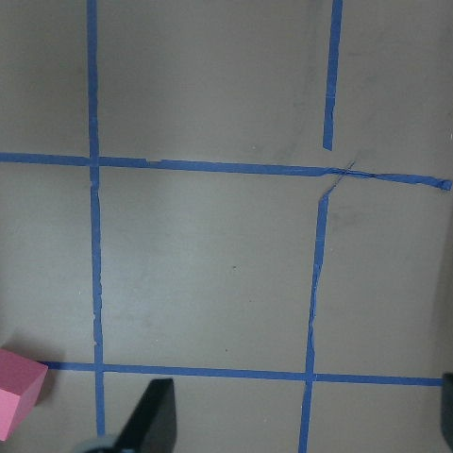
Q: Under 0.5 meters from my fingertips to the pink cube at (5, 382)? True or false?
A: true
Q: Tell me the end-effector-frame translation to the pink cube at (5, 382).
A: left by 0.292 meters, then down by 0.133 meters, then forward by 0.277 meters
